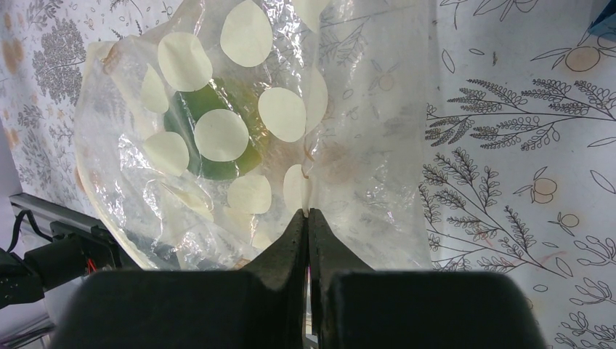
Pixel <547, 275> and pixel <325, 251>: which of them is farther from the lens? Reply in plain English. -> The farther one is pixel <547, 275>.
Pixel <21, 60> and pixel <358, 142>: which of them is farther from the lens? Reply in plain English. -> The farther one is pixel <21, 60>.
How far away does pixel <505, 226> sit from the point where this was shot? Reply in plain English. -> 17.1 cm.
